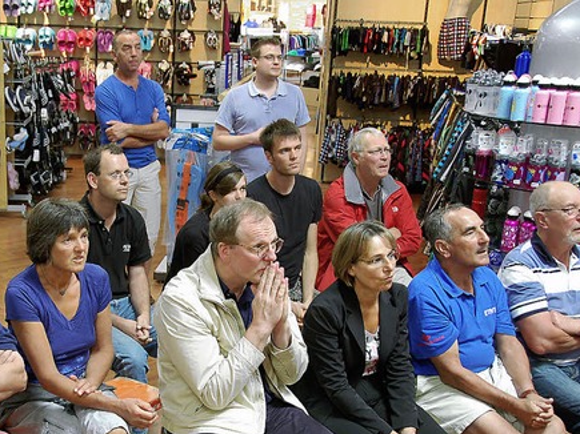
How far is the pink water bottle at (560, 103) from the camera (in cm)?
446.5
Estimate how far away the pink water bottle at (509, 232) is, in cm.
452.3
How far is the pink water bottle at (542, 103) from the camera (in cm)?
450.8
